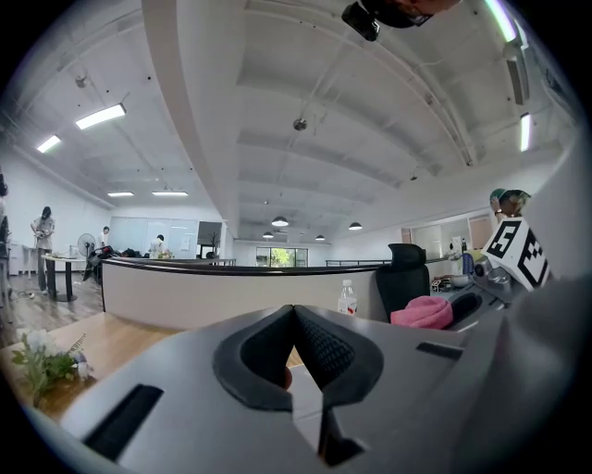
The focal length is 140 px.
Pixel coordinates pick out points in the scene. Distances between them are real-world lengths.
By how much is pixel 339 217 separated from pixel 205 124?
5983mm

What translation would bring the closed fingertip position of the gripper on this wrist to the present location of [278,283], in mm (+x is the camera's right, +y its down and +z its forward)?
(-64, 138, 468)

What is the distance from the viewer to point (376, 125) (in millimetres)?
2063

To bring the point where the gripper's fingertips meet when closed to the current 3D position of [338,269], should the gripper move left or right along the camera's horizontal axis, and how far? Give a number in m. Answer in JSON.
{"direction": "right", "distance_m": 0.229}

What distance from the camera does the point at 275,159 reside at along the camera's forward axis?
10.697 feet

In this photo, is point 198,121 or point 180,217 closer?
point 198,121

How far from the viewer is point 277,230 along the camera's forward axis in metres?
6.030

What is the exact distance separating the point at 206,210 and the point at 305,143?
3.833m

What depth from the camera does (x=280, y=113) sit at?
2038 millimetres

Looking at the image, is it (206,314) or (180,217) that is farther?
(180,217)

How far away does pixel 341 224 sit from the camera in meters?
6.147

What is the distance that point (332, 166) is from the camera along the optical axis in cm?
345.3

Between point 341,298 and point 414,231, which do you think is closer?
point 341,298

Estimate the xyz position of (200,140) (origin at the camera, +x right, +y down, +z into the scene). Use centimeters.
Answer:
(-89.2, -96.3, 104.6)

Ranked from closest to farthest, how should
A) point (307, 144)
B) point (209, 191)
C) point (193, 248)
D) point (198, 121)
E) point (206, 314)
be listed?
point (206, 314) < point (198, 121) < point (209, 191) < point (307, 144) < point (193, 248)

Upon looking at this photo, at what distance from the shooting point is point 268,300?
0.555 metres

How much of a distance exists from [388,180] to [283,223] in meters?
3.800

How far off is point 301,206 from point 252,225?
2208 millimetres

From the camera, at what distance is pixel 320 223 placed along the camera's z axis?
20.451 feet

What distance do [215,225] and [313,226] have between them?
3979mm

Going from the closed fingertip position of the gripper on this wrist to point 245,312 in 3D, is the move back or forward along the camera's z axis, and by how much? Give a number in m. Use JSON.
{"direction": "forward", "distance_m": 0.409}

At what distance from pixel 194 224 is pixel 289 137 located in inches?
152.27

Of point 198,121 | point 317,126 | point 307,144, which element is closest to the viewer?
point 198,121

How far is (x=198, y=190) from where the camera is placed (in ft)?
13.338

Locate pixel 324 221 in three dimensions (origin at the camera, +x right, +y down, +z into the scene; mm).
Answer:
(1467, -784, 6218)

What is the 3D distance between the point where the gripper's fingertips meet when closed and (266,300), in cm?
50.1

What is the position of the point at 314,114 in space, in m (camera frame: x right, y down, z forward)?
(0.405, -2.285, 2.039)
